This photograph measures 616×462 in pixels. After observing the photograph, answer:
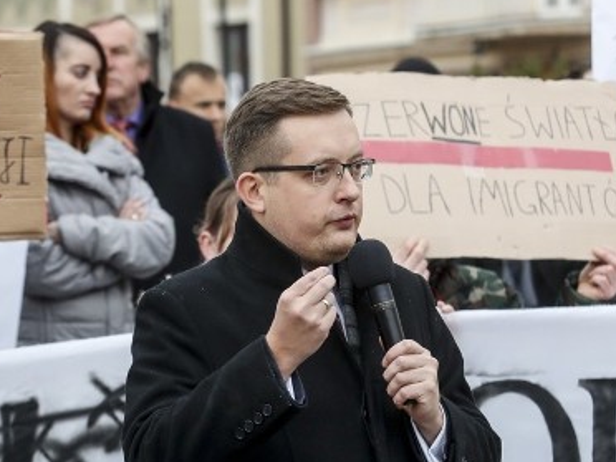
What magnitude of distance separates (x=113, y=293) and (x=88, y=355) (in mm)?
1218

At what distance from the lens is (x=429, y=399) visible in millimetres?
4210

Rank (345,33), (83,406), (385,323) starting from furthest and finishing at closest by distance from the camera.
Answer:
(345,33), (83,406), (385,323)

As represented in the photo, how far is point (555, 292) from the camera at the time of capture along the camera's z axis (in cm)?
688

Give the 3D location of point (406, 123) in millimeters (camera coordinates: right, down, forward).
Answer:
(231, -253, 6303)

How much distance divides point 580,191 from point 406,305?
6.63 feet

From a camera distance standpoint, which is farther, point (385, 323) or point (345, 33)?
point (345, 33)

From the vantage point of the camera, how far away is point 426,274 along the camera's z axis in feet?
20.0

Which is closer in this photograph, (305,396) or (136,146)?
(305,396)

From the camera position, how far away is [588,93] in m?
6.62

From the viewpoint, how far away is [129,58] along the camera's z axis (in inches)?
324

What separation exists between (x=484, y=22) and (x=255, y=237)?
92.4 feet

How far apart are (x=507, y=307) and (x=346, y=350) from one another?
6.79ft

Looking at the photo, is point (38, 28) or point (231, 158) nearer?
point (231, 158)

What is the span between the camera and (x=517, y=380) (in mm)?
5988

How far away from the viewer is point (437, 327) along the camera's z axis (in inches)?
180

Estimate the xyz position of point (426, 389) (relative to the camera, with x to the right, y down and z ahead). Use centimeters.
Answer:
(18, 25, 417)

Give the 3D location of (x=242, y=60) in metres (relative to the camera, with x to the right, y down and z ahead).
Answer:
(-0.89, -2.31, 36.28)

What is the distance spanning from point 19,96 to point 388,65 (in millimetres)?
27894

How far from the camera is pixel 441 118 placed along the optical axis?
6.36m

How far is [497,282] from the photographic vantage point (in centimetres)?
640

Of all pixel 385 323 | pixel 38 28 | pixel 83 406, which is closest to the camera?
pixel 385 323

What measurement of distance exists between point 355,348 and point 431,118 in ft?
6.83
